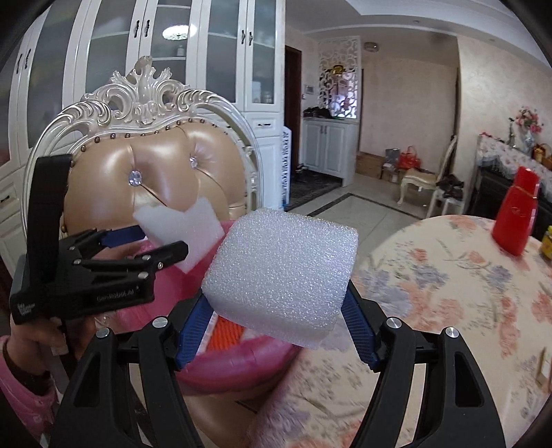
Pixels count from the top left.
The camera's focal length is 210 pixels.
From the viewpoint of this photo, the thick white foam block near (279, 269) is 0.1 meters away.
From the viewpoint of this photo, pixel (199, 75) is 1.0 meters away.
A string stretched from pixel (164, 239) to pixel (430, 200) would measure 3.2 meters.
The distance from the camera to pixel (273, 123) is 1.6 meters.
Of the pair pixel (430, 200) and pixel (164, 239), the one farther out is pixel (430, 200).
